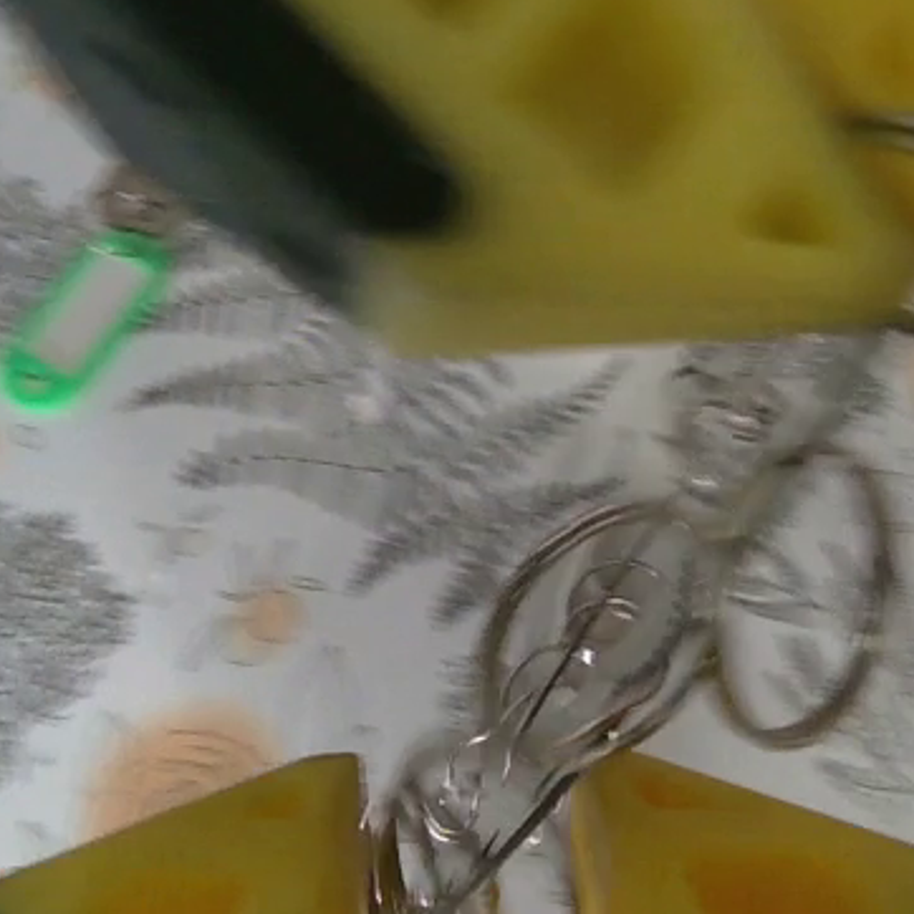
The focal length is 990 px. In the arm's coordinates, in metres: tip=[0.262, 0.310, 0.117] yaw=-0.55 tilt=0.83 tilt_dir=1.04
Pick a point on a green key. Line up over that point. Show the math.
Green key: at (79, 319)
Going straight down, the gripper lands at: (476, 814)
Error right in the picture ≈ -0.090 m
Error up in the picture ≈ 0.108 m
Picture right, in the arm's axes = (cos(yaw), sin(yaw)) = (cos(-0.55), sin(-0.55)) = (0.853, -0.523)
Picture up, in the arm's axes = (-sin(yaw), cos(yaw)) = (0.523, 0.853)
Move = error right · picture right + error up · picture up = -0.090 · (0.853, -0.523) + 0.108 · (0.523, 0.853) = (-0.020, 0.139) m
Goal = tip + move = (0.262, 0.310) + (-0.020, 0.139) = (0.242, 0.449) m
Distance to move = √((-0.020)² + 0.139²) = 0.140 m
Already lined up (within 0.02 m)? 0.140 ≥ 0.02, so no
